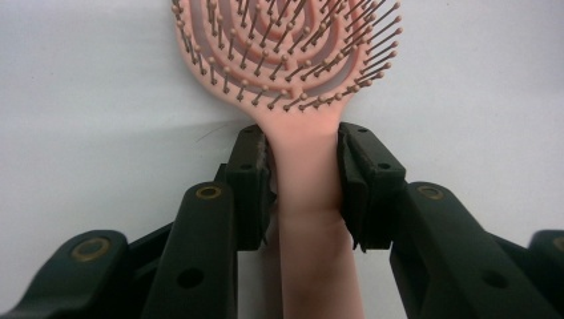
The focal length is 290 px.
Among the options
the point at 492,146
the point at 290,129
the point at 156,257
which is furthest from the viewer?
the point at 492,146

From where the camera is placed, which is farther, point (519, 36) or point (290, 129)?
point (519, 36)

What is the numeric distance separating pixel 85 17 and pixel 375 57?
102 mm

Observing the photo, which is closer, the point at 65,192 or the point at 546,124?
the point at 65,192

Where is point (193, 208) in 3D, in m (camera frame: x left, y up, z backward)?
(0.021, -0.011, -0.068)

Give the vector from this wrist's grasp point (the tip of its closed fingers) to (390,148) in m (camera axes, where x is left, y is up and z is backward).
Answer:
(-0.035, 0.007, -0.008)

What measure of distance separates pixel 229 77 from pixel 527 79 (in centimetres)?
13.9

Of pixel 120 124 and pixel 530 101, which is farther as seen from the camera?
pixel 530 101

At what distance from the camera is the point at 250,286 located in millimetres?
109

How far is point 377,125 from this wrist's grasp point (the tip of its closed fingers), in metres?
0.034

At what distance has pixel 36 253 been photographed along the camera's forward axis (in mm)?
93

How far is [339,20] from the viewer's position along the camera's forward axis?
9.6 centimetres

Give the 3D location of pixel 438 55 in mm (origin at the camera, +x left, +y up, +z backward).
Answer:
(-68, 46, -125)

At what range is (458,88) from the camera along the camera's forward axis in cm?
12.7

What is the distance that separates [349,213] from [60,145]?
0.096m

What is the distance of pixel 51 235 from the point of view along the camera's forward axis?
0.093 metres

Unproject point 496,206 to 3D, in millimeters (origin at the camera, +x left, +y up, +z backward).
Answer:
(-97, -21, -130)

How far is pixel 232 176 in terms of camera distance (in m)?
0.075

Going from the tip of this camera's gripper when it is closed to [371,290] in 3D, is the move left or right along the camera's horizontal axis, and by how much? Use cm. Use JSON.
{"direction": "right", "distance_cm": 2.6}

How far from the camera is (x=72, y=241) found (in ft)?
0.193

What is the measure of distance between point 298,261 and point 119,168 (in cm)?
6.8

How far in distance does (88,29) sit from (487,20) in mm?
164

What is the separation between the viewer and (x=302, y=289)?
8.8 cm

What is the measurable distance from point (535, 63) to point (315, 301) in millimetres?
149

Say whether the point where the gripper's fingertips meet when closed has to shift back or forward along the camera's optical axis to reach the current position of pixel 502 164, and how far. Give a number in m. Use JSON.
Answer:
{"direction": "forward", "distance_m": 0.019}

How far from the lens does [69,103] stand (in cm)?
9.5

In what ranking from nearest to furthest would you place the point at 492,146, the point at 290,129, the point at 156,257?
the point at 156,257
the point at 290,129
the point at 492,146
